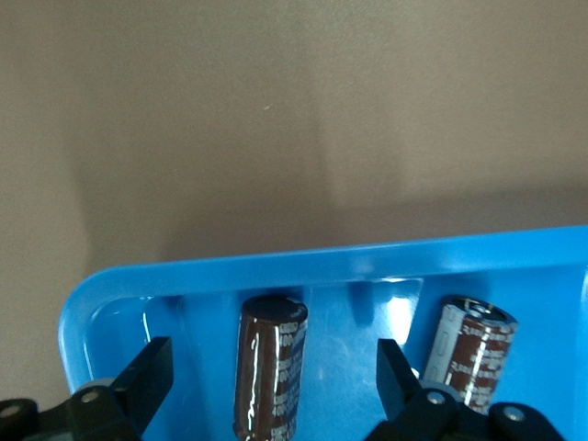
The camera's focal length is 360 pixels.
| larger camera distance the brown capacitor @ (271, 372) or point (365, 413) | Point (365, 413) |
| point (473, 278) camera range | 159 mm |
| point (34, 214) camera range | 176 mm |
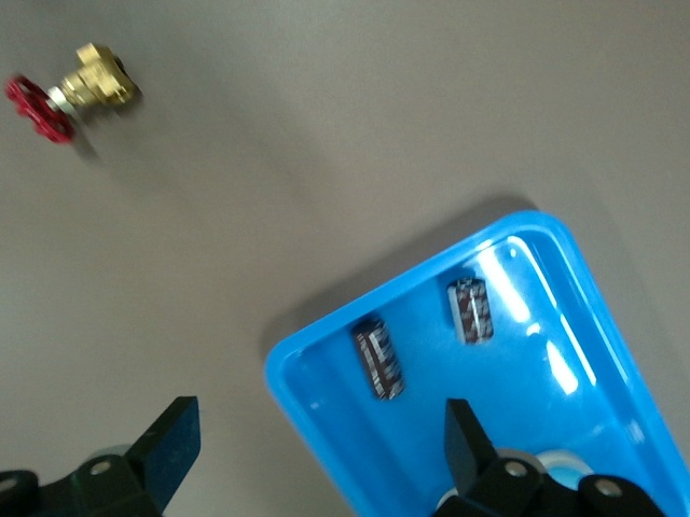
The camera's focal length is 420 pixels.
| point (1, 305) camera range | 373 mm |
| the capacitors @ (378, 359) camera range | 331 mm |
